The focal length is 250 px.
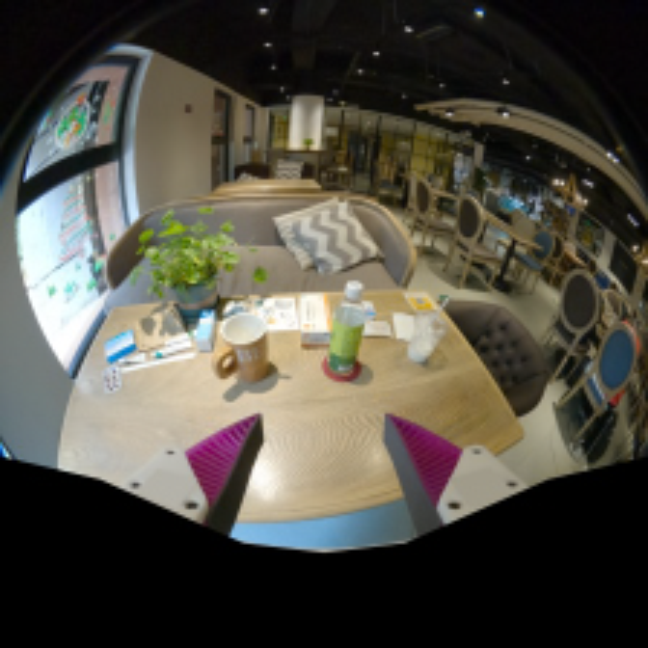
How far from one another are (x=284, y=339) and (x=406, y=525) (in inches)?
19.96

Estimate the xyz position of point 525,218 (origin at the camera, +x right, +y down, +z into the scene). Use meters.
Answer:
(3.405, -1.778, 2.961)

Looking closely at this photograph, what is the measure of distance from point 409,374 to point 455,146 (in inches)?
291.60

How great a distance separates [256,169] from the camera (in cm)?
348.2

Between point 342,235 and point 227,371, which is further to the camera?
point 342,235

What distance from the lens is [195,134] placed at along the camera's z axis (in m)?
2.004

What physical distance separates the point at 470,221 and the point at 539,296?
2.020m

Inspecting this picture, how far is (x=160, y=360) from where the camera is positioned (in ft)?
1.747

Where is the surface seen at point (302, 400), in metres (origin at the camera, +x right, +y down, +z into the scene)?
(-0.048, 0.161, 0.503)

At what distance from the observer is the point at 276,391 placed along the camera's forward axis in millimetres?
514

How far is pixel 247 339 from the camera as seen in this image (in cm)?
51.7

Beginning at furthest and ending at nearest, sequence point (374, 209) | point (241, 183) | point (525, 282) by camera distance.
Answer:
point (525, 282) > point (241, 183) > point (374, 209)

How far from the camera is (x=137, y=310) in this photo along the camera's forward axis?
0.664m

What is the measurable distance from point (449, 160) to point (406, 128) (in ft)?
5.001

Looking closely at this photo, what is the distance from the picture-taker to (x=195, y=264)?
54.6 centimetres

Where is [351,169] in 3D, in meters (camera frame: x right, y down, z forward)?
(0.599, -3.551, 5.061)

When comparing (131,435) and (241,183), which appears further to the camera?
(241,183)

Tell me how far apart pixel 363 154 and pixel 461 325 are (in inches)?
233.21

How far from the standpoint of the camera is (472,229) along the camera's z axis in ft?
6.829

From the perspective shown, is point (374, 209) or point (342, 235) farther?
point (374, 209)

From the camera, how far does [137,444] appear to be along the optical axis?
1.163ft

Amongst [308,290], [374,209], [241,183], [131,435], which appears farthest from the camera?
[241,183]

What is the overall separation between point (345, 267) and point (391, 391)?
3.178 ft
